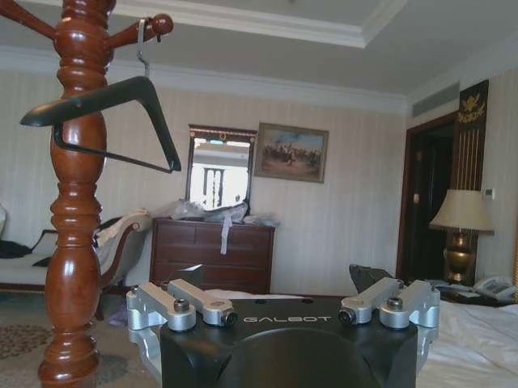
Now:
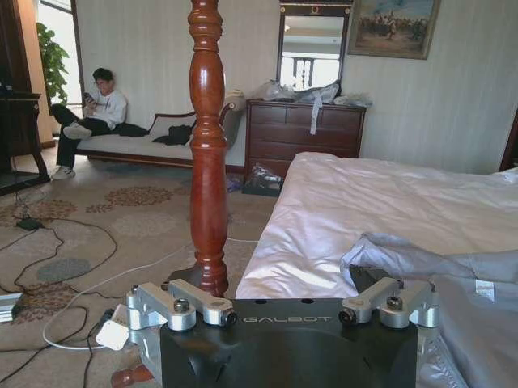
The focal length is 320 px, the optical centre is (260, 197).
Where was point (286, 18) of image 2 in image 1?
[196, 140]
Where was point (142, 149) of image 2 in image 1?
[18, 275]
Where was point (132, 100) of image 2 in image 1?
[14, 213]
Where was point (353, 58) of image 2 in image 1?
[259, 179]
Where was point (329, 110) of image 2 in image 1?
[239, 229]
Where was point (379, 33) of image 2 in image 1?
[281, 159]
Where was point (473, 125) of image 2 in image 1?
[368, 240]
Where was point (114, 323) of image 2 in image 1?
out of view
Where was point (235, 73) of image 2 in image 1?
[142, 189]
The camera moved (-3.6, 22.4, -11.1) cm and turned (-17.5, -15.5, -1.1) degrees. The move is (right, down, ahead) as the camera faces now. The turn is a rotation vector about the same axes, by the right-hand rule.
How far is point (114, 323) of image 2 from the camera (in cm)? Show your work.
In image 1: out of view, so can't triangulate
Depth ≈ 117.5 cm
